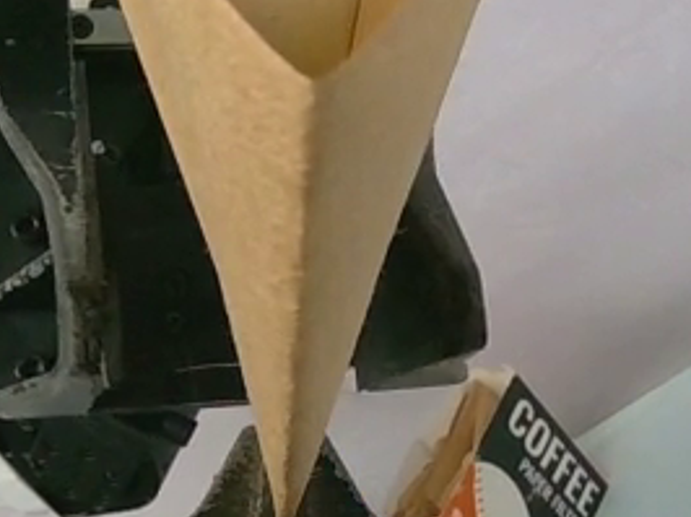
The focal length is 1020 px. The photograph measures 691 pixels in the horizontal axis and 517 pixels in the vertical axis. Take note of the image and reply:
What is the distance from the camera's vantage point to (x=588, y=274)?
0.831 meters

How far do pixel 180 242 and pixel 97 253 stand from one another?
1.9 cm

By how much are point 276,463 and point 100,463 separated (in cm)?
24.2

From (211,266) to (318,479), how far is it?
113 mm

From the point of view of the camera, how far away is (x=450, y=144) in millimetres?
775

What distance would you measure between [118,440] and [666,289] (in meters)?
0.616

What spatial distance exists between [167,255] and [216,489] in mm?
116

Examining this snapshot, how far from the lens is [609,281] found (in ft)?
2.745

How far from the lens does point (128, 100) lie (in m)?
0.237

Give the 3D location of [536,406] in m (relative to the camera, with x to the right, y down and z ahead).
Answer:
(0.135, 0.106, 0.725)

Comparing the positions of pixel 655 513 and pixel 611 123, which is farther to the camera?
pixel 611 123

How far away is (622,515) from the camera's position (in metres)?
0.734

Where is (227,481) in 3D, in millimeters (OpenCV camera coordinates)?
(-14, 26, 116)

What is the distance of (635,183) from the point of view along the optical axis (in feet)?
2.636

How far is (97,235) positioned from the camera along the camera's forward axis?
0.215 metres

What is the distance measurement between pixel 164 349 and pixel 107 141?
0.164 feet

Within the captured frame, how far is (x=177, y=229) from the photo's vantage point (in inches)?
8.86

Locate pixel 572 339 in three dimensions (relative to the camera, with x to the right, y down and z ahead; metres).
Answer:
(0.188, 0.068, 0.854)

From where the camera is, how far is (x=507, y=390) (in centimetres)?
71.6
